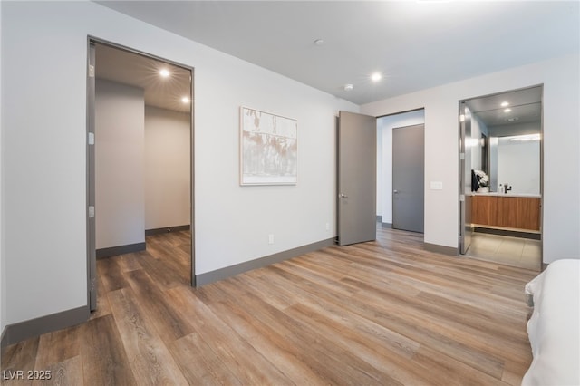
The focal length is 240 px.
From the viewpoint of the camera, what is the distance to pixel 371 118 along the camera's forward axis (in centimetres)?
461

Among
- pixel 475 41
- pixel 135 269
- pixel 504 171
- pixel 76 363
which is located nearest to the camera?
pixel 76 363

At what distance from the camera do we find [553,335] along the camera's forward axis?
0.97 meters

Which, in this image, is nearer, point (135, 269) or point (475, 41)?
point (475, 41)

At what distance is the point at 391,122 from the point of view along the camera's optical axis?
5895 millimetres

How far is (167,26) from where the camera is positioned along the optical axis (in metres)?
2.38

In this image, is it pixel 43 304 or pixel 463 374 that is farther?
pixel 43 304

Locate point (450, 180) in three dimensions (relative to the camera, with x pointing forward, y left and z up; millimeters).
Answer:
(3787, -2559, 195)

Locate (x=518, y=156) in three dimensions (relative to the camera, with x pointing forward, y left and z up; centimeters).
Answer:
(614, -591, 95)

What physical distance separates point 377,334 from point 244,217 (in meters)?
1.95

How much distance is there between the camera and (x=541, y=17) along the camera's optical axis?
7.23 feet

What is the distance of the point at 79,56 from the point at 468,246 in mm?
5788

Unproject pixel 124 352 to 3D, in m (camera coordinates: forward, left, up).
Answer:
(1.62, 1.12, -1.08)

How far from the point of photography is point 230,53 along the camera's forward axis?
113 inches

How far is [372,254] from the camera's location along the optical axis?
3.86 meters

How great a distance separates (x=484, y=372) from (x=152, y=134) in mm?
6020

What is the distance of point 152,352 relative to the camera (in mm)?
1612

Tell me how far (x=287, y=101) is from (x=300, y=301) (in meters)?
2.76

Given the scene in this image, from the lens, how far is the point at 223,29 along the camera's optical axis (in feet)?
7.88

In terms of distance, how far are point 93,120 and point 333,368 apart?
273 centimetres

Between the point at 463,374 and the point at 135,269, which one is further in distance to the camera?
the point at 135,269

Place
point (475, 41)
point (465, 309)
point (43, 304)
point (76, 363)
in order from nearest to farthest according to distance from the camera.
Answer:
point (76, 363), point (43, 304), point (465, 309), point (475, 41)

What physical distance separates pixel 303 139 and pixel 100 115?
315cm
